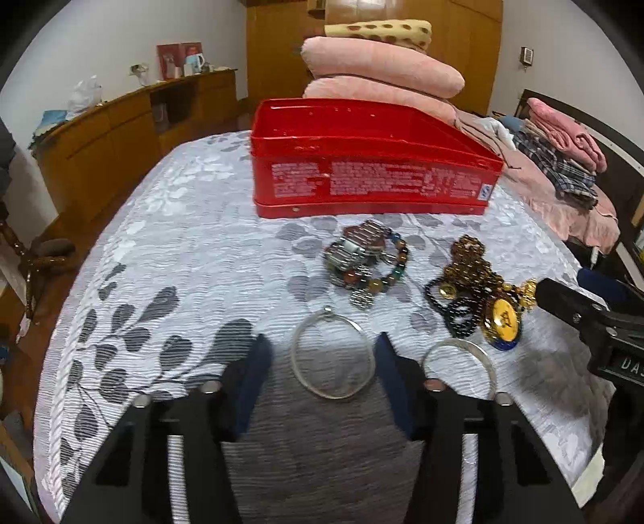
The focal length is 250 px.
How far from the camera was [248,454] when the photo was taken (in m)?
0.083

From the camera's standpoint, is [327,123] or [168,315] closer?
[168,315]

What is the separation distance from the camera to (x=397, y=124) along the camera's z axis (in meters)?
0.345

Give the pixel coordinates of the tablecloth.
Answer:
(180, 250)

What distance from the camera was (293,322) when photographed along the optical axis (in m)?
0.132

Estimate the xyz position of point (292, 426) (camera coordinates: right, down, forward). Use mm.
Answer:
(-13, 67, 94)

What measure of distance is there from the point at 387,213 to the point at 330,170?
0.223 ft

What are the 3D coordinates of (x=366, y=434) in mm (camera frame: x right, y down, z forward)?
(20, 71, 93)

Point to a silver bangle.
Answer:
(331, 356)

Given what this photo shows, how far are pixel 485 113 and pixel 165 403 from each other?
12.687ft

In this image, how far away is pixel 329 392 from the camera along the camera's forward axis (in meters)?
0.106

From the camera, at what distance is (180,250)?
16.6cm

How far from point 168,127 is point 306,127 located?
180.0 cm

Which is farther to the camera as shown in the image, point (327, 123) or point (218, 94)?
point (218, 94)

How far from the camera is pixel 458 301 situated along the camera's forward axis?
0.141 metres

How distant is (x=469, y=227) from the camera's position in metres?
0.206

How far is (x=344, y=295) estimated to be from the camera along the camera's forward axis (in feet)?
0.481

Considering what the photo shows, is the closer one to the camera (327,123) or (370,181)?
(370,181)

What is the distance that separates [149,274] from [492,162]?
1.011ft
